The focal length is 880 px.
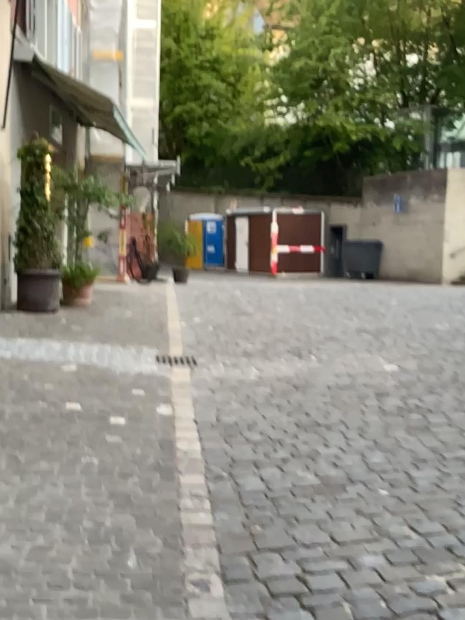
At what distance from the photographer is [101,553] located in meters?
3.53

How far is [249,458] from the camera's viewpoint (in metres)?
4.95

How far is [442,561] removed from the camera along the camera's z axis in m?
3.54

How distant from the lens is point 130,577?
10.9ft

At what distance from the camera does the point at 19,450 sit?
4.80m

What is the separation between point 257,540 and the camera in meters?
3.78

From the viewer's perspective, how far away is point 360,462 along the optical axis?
16.1 ft

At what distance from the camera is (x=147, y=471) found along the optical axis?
462 centimetres

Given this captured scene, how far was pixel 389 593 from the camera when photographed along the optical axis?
326cm
